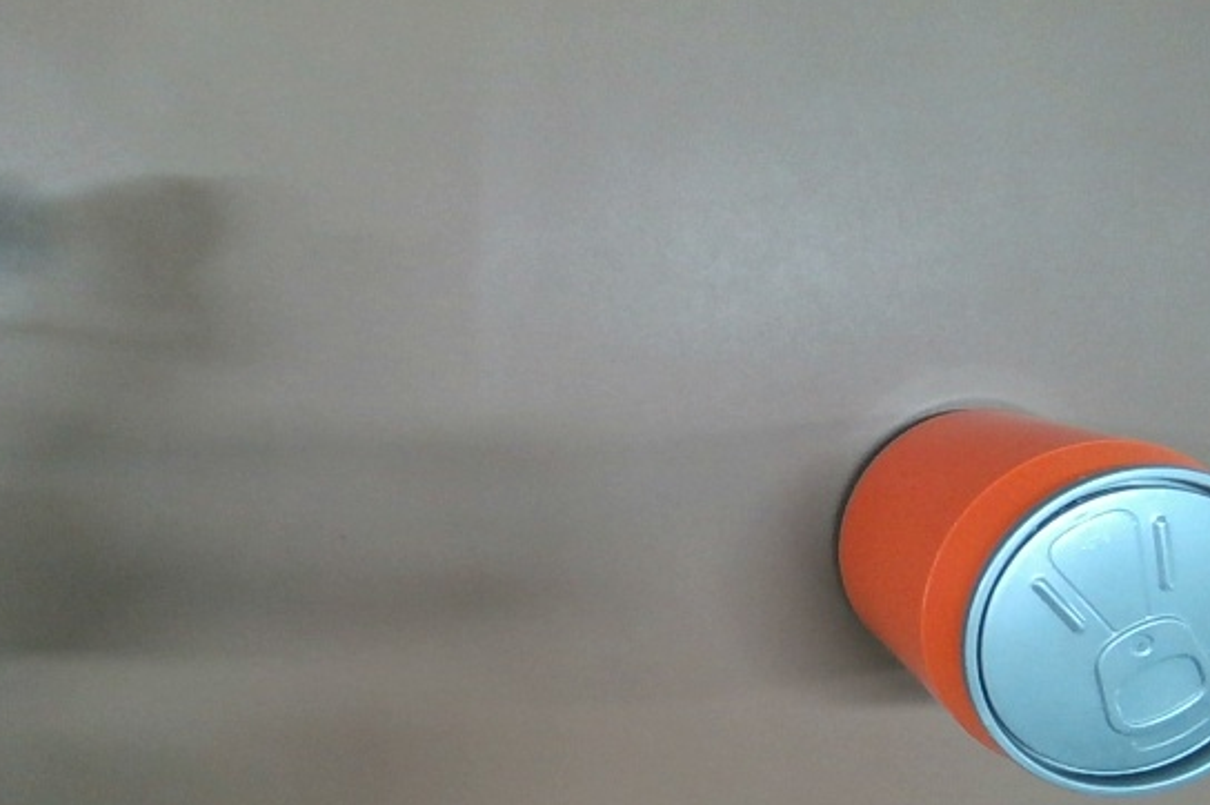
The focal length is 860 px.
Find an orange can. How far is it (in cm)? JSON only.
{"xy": [1097, 599], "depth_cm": 40.5}
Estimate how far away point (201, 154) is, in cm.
54.7
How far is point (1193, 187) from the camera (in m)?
0.550
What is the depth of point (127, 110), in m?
0.541
